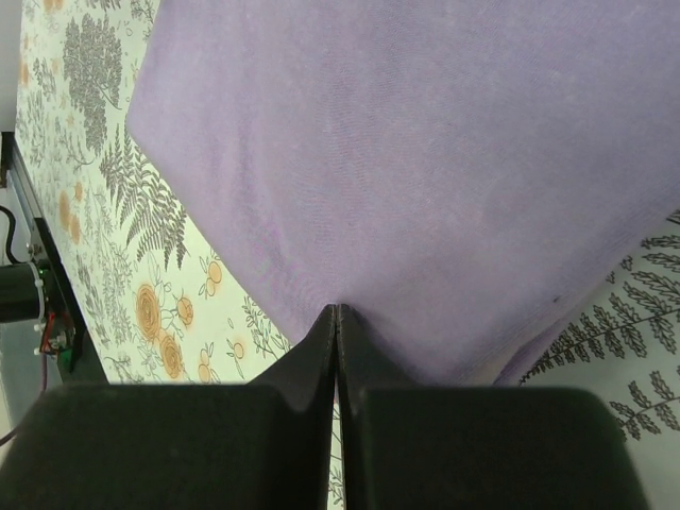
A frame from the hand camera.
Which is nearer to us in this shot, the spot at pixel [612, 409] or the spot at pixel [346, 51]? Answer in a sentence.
Between the spot at pixel [612, 409] and the spot at pixel [346, 51], the one that comes first in depth is the spot at pixel [612, 409].
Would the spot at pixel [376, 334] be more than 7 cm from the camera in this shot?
Yes
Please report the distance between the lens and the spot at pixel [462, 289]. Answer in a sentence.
The spot at pixel [462, 289] sits 11.6 cm from the camera.
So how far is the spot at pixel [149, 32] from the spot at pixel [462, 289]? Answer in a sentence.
The segment joining the spot at pixel [149, 32] and the spot at pixel [462, 289] has a length of 25.7 cm.
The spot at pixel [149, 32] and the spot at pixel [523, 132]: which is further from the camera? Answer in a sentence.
Of the spot at pixel [149, 32] and the spot at pixel [523, 132], the more remote from the camera is the spot at pixel [149, 32].
